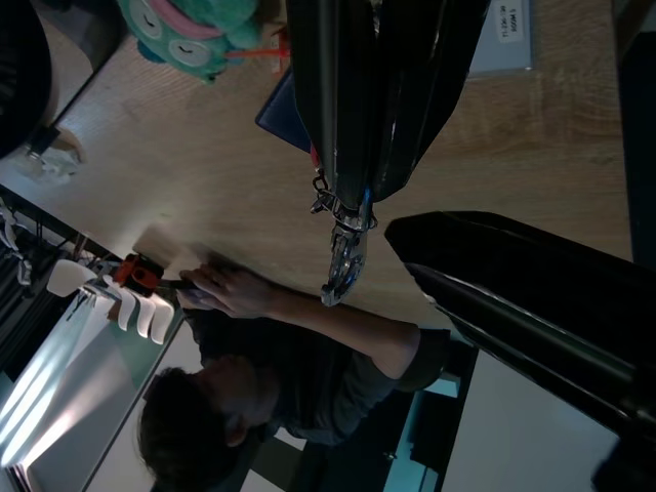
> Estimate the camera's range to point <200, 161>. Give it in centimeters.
approximately 42.5 centimeters
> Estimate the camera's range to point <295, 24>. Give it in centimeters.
approximately 6.2 centimeters
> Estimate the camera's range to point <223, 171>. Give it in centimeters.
approximately 42.4 centimeters
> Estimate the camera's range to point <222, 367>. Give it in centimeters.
approximately 81.3 centimeters
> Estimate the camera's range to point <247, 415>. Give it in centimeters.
approximately 80.1 centimeters
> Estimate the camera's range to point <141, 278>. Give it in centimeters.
approximately 94.1 centimeters
